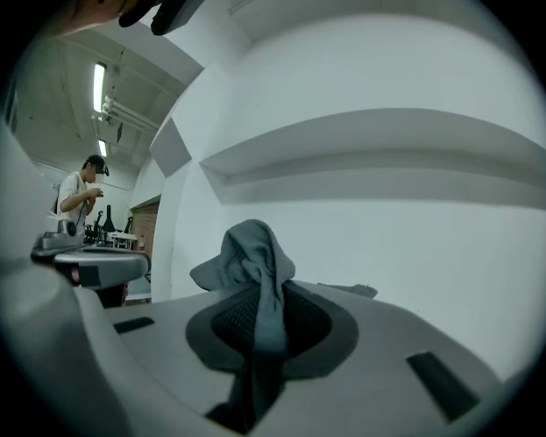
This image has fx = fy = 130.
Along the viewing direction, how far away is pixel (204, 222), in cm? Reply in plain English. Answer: In this image, the depth of pixel (204, 222) is roughly 52.2 centimetres.
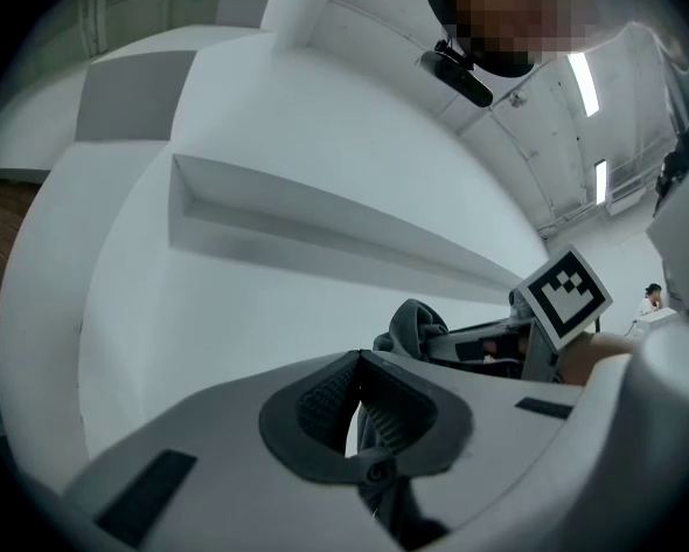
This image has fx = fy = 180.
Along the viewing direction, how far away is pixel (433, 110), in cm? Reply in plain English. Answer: In this image, the depth of pixel (433, 110) is roughly 113.6 centimetres.
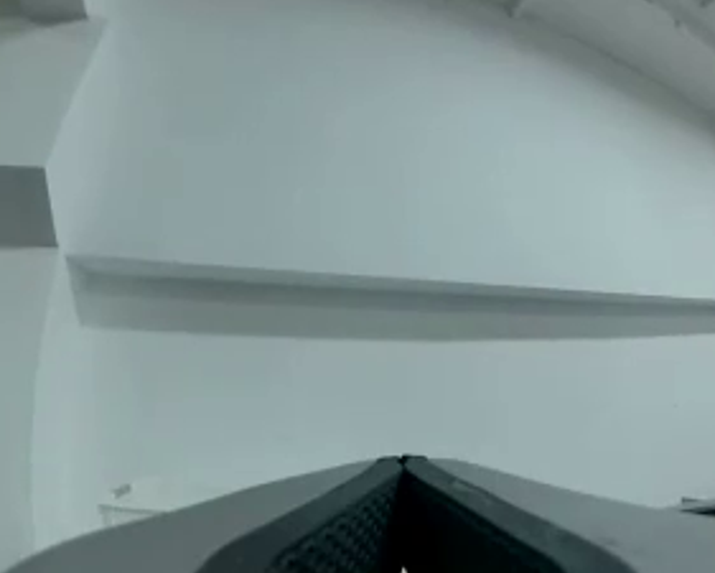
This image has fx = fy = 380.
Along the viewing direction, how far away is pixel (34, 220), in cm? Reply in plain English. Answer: In this image, the depth of pixel (34, 220) is roughly 75.1 centimetres.
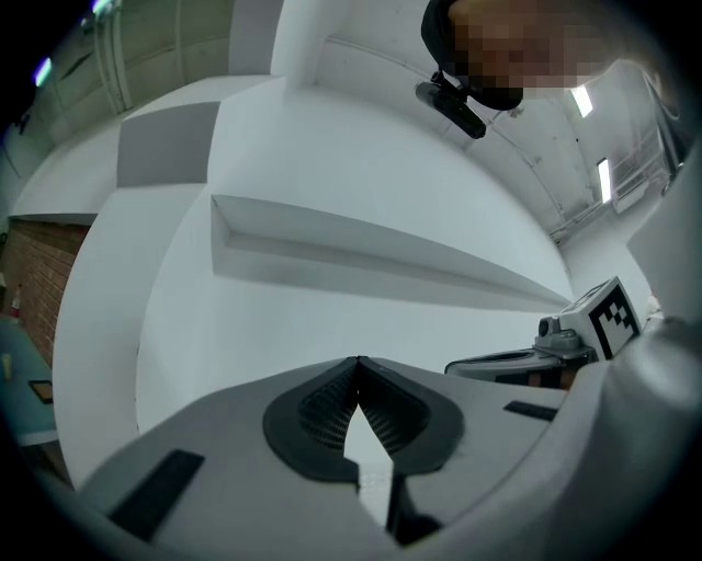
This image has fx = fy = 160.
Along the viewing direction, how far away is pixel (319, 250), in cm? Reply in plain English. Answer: In this image, the depth of pixel (319, 250) is roughly 49.1 centimetres.
